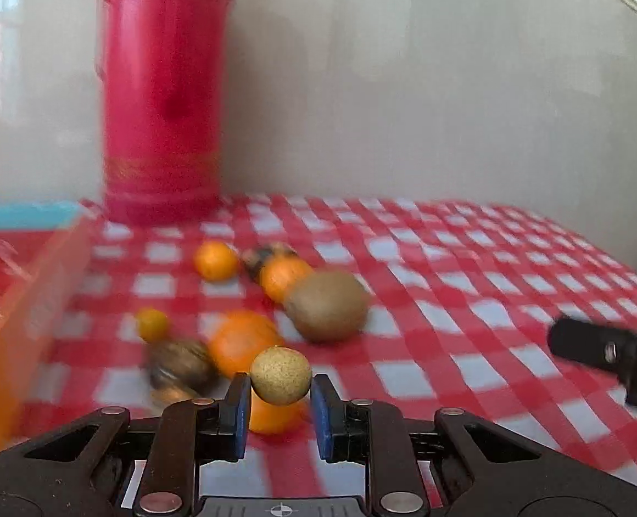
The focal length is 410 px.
Input: camera to the spot at pixel (50, 30) distance pls
a. 243 mm
b. 138 mm
c. 755 mm
d. 428 mm
Output: d
Input: Say which is nearer to the lens: the spot at pixel (131, 13) or the spot at pixel (46, 169).
a. the spot at pixel (131, 13)
b. the spot at pixel (46, 169)
Output: a
Input: Who's closer to the camera, the spot at pixel (162, 218) or the spot at pixel (543, 99)?
a. the spot at pixel (543, 99)
b. the spot at pixel (162, 218)
Output: b
Input: Has the spot at pixel (121, 367) got more than 360 mm of space between it and the camera?
a. Yes
b. No
Output: b
Input: Estimate depth: the spot at pixel (152, 492).
a. 118 mm
b. 58 mm
Output: b
